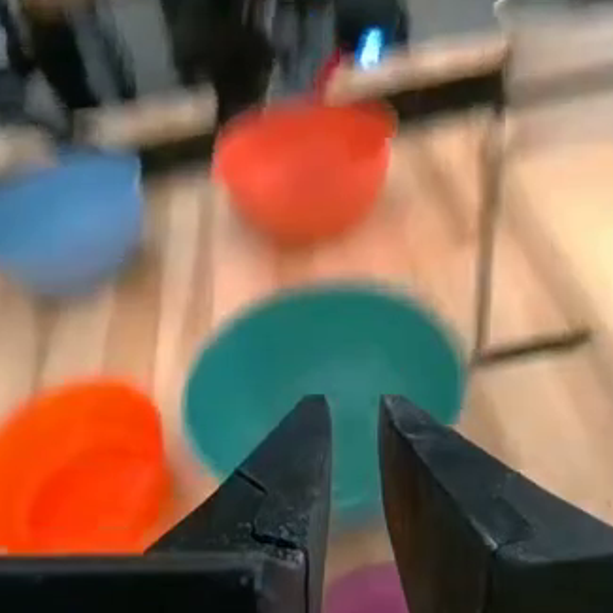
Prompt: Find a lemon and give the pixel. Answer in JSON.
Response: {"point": null}

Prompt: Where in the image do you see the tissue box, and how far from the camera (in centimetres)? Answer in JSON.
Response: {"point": null, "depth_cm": null}

